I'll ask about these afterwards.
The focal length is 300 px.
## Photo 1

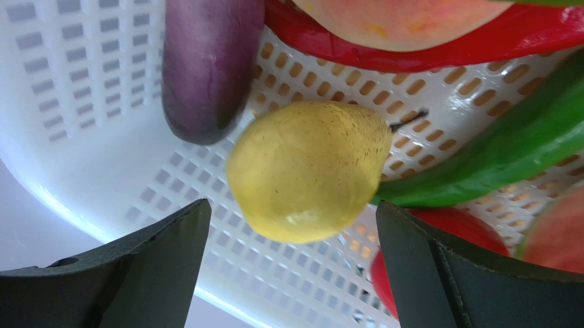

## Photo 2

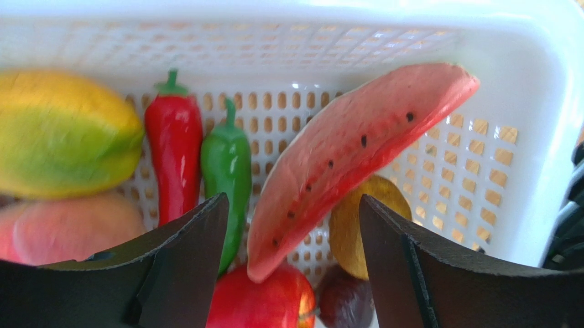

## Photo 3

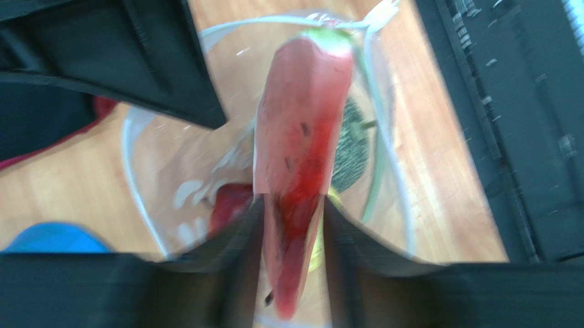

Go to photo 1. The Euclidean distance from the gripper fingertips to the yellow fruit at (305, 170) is 2.8 centimeters.
